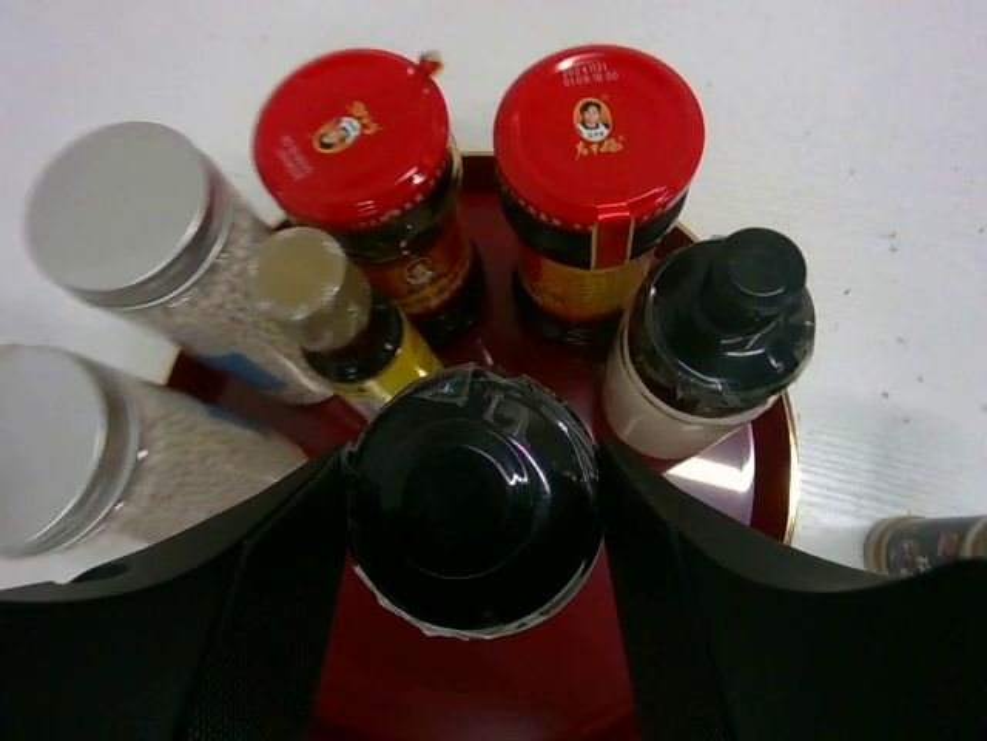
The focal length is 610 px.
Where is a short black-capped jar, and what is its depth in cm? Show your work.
Location: (478, 528)
Opposite edges: (470, 366), (478, 636)
Apparent size = √((478 - 470)² + (636 - 366)²) = 270 px
Actual size ≈ 5.8 cm
Depth = focal length · actual size / apparent size = 610 · 5.8 / 270 = 13.1 cm
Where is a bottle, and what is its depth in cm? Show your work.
Location: (361, 343)
Opposite edges: (304, 348), (370, 288)
Apparent size = √((370 - 304)² + (348 - 288)²) = 89 px
Actual size ≈ 2.6 cm
Depth = focal length · actual size / apparent size = 610 · 2.6 / 89 = 17.8 cm
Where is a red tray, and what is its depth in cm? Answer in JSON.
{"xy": [549, 683], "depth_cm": 26.9}
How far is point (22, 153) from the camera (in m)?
0.38
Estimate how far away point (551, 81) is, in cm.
19.4
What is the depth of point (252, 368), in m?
0.25
